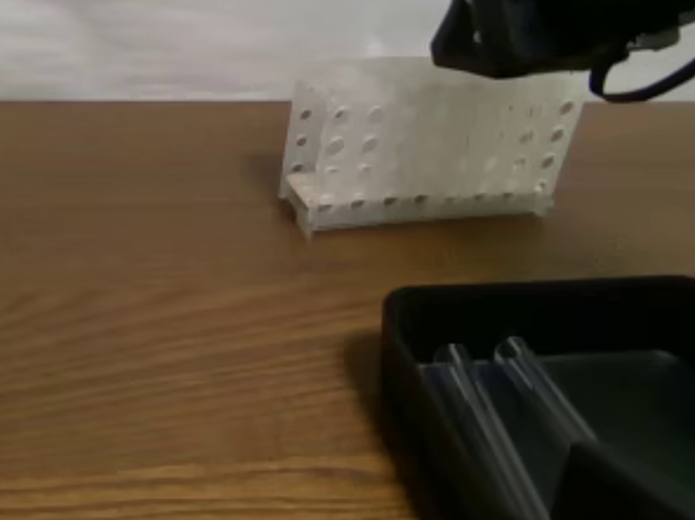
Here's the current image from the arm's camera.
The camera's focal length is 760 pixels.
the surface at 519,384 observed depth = 15 in
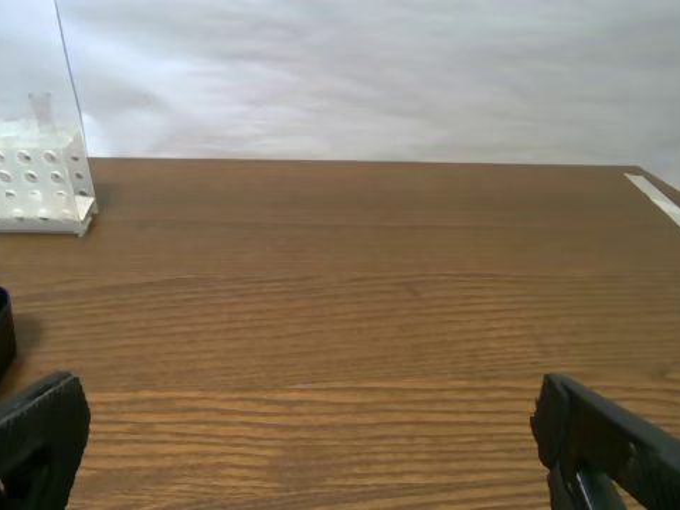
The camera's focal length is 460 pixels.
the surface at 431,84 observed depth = 23 in
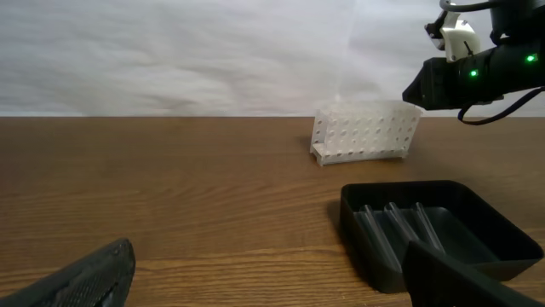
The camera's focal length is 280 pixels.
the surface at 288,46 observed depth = 23 in
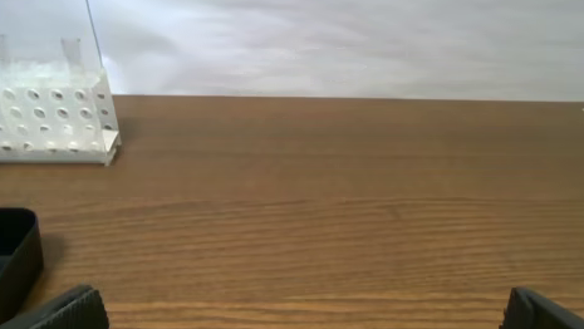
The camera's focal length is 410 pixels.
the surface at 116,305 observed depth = 11 in
